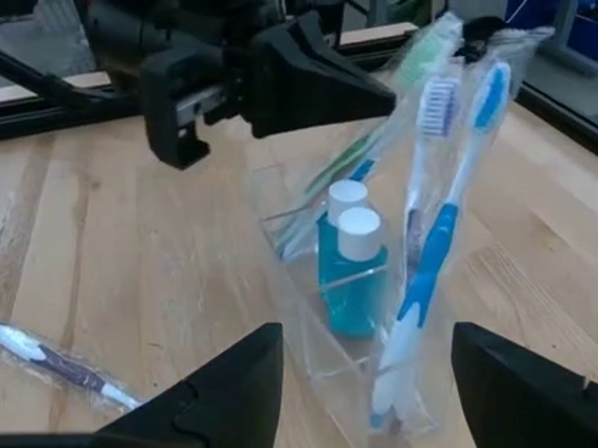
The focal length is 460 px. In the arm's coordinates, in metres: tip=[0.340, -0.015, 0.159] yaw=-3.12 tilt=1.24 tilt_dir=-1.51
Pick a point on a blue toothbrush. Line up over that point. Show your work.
Blue toothbrush: pixel (490, 99)
Going straight down, the gripper lands: below the image
Error right in the image ~ 0.063 m
Error up in the image ~ 0.129 m
Image right, in the arm's axes = (cos(yaw), sin(yaw)) = (cos(-3.12), sin(-3.12)) = (-1.000, -0.022)
Image up, in the arm's axes = (-sin(yaw), cos(yaw)) = (0.022, -1.000)
Move = error right * image right + error up * image up = 0.063 * (-1.000, -0.022) + 0.129 * (0.022, -1.000) = (-0.060, -0.130) m
Target = tip + move = (0.340, -0.015) + (-0.060, -0.130) = (0.280, -0.145) m
Distance to move = sqrt((-0.060)**2 + (-0.130)**2) = 0.143 m
Already lined up (within 0.02 m)? 0.143 >= 0.02, so no
